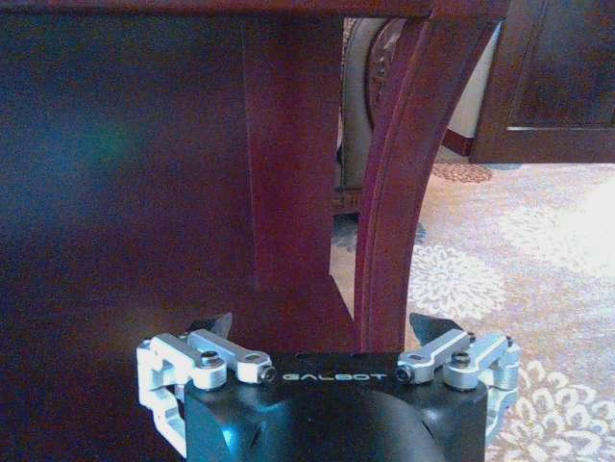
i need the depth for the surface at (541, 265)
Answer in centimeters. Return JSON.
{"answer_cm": 111.3}
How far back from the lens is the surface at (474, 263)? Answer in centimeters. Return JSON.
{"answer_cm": 111.7}
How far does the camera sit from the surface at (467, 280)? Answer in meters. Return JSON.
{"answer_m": 1.045}
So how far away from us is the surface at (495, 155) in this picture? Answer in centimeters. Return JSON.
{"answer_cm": 181.2}
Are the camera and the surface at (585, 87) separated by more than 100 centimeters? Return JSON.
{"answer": true}
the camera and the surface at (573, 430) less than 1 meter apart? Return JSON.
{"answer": true}
